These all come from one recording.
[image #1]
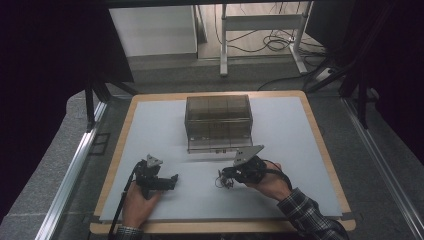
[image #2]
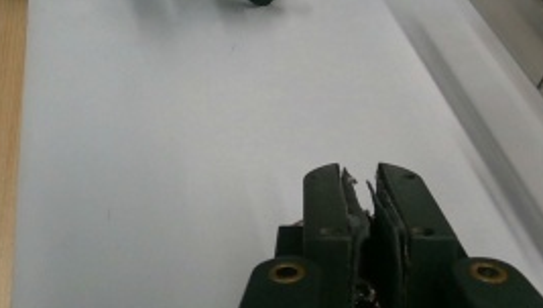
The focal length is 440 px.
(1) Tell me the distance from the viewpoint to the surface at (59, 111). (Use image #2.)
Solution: 21.4 centimetres.
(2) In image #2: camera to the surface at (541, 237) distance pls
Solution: 16.2 centimetres.
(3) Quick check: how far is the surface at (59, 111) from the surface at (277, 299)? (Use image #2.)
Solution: 18.2 centimetres.
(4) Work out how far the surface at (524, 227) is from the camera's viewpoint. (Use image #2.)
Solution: 16.5 centimetres.
